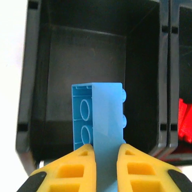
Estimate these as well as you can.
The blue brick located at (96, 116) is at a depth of 8.7 cm.
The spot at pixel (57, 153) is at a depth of 17.0 cm.
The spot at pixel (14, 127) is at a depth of 18.3 cm.
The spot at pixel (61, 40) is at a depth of 19.4 cm.
